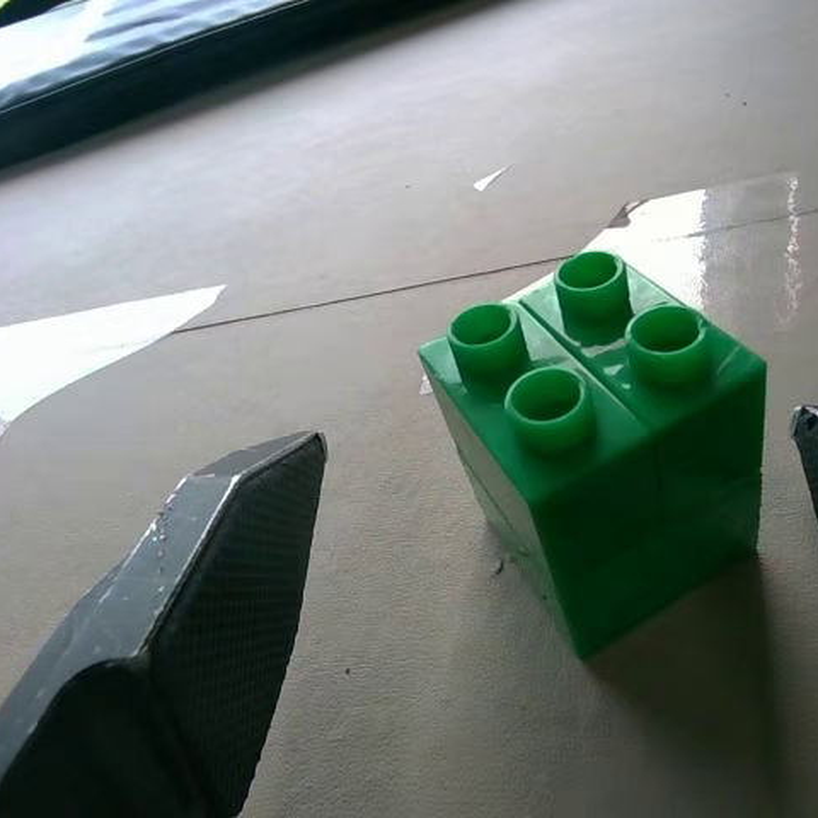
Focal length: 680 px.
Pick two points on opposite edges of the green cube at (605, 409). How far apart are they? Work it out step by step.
Actual size ≈ 5.1 cm
Endpoints: (526, 288), (713, 575)
Size in the image = sqrt((713 - 526)^2 + (575 - 288)^2) = 343 px
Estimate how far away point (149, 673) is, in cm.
5.6
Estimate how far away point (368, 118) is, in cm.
27.2
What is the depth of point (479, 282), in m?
0.17
